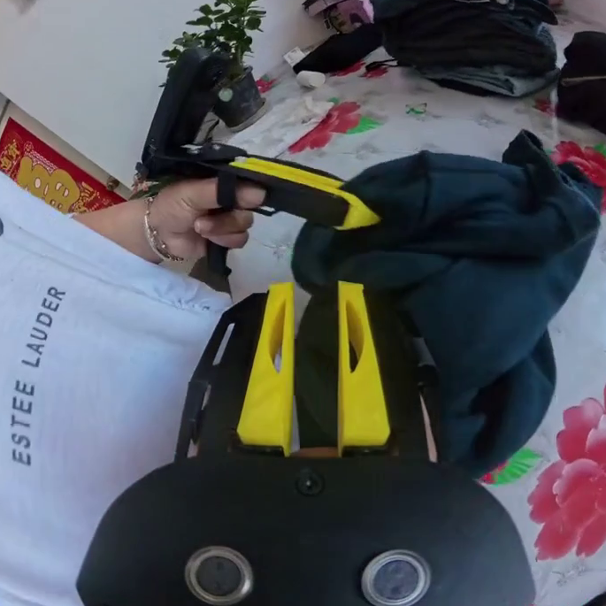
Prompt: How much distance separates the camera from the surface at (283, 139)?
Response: ~57.5 centimetres

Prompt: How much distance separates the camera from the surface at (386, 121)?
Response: ~43.2 centimetres

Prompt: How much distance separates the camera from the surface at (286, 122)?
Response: ~60.5 centimetres

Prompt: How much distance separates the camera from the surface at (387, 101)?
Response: ~46.0 centimetres

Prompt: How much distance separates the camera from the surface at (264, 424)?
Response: ~6.4 centimetres

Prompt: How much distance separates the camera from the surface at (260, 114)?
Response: ~74.4 centimetres

